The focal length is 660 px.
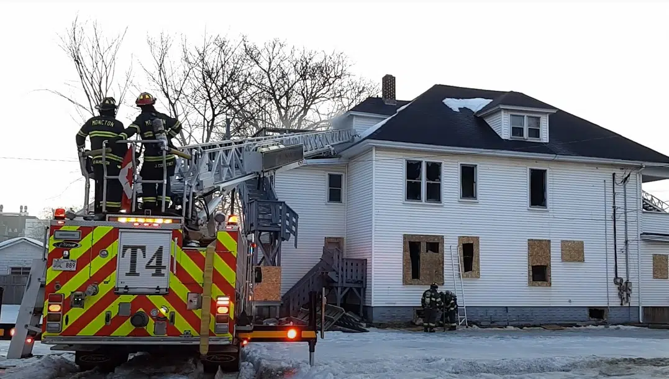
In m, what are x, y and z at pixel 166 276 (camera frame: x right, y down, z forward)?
(-1.96, 1.01, 7.65)

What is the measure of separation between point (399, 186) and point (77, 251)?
14667 millimetres

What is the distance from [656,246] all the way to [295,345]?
15962 millimetres

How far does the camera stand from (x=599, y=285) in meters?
23.0

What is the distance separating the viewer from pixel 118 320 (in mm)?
7621

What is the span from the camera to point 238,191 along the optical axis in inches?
937

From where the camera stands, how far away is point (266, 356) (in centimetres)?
1109

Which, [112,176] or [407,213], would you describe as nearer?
[112,176]

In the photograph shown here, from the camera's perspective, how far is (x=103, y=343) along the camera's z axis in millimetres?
7594

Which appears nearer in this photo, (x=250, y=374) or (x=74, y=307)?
(x=74, y=307)

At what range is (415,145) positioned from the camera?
21.1 metres

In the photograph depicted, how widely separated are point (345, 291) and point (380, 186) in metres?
3.53

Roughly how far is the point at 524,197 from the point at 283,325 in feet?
51.2

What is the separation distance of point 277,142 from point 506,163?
803 centimetres

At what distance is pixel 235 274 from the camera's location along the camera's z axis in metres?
7.85

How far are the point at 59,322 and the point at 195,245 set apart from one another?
1738 millimetres

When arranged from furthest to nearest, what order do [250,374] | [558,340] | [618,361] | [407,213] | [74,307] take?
1. [407,213]
2. [558,340]
3. [618,361]
4. [250,374]
5. [74,307]

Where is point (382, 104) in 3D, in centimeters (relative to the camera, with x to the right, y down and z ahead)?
(196, -343, 2656)

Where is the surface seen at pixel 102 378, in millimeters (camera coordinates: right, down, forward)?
(-3013, 2445, 8523)

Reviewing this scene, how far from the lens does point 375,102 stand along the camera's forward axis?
2667 cm

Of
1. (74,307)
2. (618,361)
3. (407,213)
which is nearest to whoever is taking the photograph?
(74,307)

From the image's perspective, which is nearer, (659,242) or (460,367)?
(460,367)

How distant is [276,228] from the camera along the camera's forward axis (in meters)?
20.2
